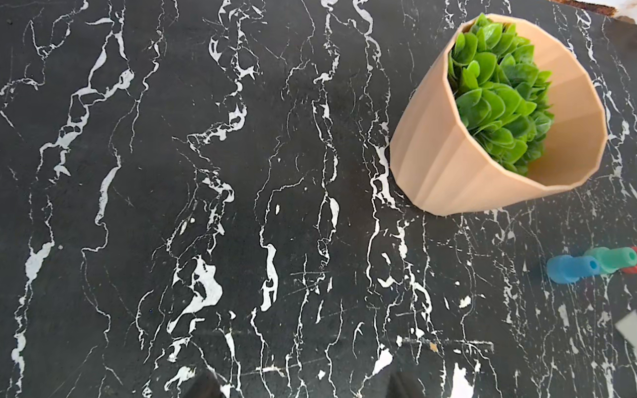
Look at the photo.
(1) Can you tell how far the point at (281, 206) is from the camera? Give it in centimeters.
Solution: 30.0cm.
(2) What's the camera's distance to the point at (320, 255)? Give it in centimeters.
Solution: 29.5cm.
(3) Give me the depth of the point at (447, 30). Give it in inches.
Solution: 16.7in.
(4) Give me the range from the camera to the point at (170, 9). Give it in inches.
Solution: 13.0in.
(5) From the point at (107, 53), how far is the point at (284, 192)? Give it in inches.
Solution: 7.9in.
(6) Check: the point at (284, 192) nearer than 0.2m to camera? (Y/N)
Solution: N.
